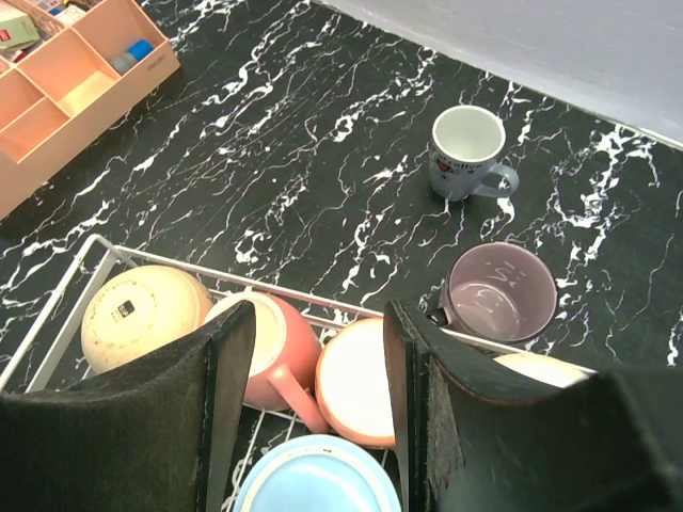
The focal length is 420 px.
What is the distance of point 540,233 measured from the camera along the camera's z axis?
45.0 centimetres

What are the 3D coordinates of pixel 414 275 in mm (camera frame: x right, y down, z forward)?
(75, 16, 440)

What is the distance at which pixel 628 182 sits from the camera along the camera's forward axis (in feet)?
1.538

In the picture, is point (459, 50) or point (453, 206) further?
point (459, 50)

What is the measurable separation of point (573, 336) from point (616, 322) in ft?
0.149

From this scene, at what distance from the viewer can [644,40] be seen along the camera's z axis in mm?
441

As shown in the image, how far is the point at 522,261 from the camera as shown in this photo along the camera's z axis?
35.4 cm

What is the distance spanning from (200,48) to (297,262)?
1.238ft

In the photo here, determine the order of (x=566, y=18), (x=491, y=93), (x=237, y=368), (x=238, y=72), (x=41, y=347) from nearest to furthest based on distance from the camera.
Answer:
(x=237, y=368), (x=41, y=347), (x=566, y=18), (x=491, y=93), (x=238, y=72)

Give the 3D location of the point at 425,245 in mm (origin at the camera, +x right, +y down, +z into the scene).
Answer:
(89, -15, 453)

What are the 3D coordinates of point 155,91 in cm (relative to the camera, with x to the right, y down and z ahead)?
(-25.7, -23.2, 57.3)

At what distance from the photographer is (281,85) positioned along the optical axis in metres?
0.562

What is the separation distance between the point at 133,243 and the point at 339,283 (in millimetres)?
242

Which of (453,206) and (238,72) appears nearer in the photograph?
(453,206)

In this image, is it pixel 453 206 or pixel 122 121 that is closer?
pixel 453 206

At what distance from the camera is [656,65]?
45.1 centimetres

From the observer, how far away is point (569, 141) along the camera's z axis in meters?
0.496

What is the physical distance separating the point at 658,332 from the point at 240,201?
17.91 inches

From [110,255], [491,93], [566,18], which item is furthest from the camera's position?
[491,93]

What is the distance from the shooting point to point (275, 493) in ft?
0.815

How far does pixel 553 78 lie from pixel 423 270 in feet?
1.018

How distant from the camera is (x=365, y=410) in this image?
0.260 m

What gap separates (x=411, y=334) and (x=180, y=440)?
57mm
